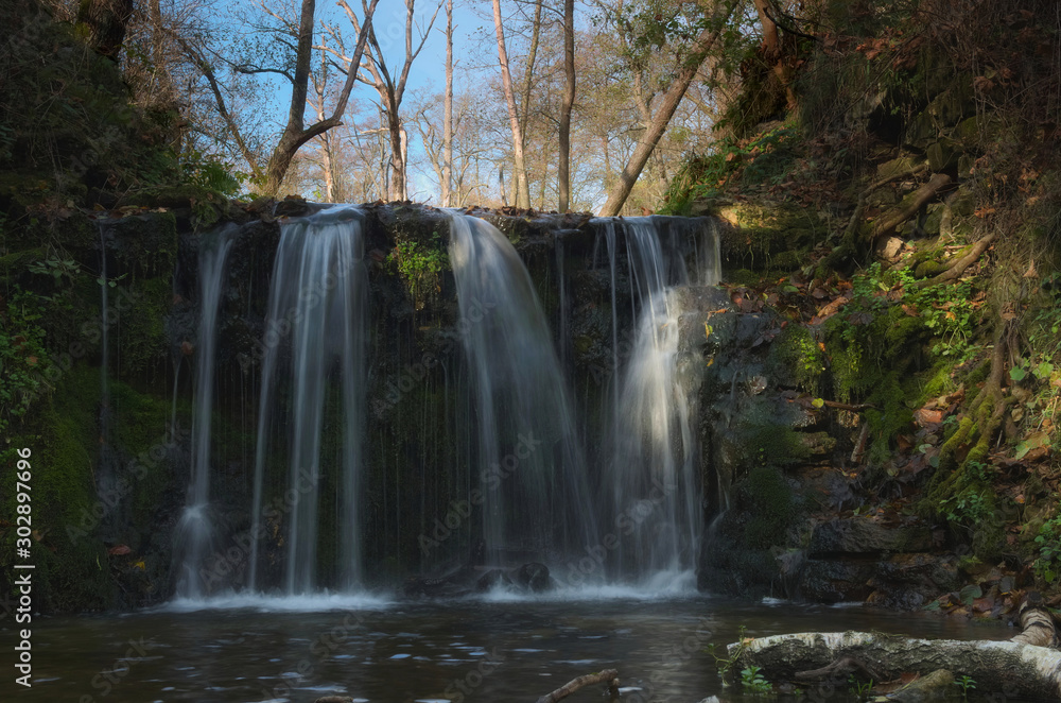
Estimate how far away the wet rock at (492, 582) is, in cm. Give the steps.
Opposite edges: (476, 589), (511, 579)
Physical span ≈ 37.5 cm
Span in the image = √((511 - 476)² + (589 - 579)²) = 36 px
Focal length ≈ 910 px
Depth = focal length × physical span / span in the image = 910 × 37.5 / 36 = 947.9 cm
